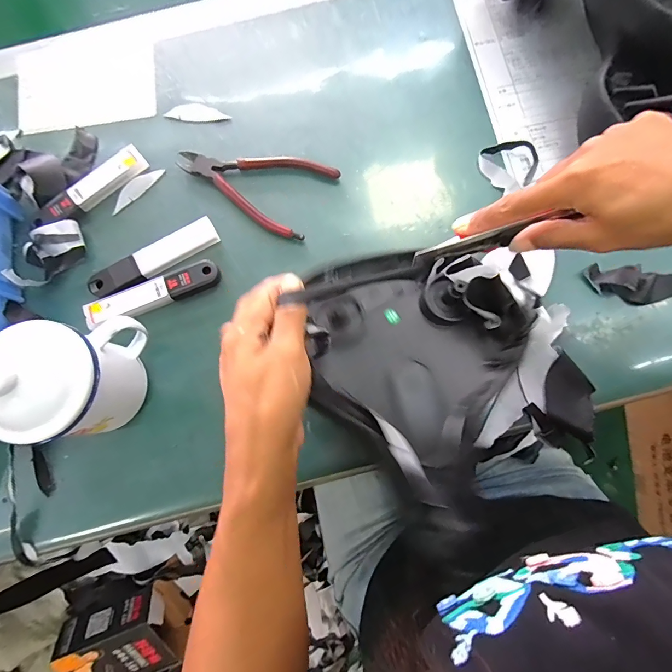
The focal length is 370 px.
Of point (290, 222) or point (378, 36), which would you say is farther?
point (378, 36)

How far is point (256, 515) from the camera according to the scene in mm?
198

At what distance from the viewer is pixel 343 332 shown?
0.285 meters

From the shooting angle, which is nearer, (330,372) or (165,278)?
(330,372)

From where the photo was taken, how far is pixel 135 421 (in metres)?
0.341

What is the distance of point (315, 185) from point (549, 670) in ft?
1.237

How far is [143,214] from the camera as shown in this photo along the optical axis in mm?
383

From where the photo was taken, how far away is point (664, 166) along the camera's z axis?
19.0cm

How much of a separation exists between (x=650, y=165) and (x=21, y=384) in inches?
15.54

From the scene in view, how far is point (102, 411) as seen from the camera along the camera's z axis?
0.297m

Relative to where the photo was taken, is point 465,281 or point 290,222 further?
point 290,222

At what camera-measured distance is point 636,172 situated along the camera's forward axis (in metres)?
0.194

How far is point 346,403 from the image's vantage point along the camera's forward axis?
257 millimetres

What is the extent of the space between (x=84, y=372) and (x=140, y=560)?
0.524m

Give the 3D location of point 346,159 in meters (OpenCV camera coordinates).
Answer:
(0.011, -0.179, 0.378)

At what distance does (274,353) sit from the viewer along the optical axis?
21.2 centimetres

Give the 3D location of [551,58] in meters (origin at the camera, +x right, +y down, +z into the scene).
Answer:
(0.225, -0.290, 0.391)

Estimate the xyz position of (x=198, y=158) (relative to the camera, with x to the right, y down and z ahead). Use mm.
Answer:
(-141, -181, 381)

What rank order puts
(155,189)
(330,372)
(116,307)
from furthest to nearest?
(155,189) > (116,307) > (330,372)

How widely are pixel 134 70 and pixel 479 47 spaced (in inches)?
15.16

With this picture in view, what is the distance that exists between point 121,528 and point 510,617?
1.011 ft

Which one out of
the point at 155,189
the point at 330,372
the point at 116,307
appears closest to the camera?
the point at 330,372

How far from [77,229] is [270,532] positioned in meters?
0.347
